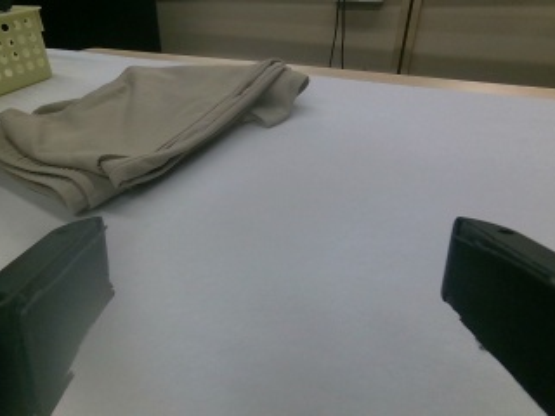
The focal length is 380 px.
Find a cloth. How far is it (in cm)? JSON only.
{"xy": [96, 143], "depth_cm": 29.1}
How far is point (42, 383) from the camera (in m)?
0.064
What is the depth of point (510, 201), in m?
0.221
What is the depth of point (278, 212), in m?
0.226
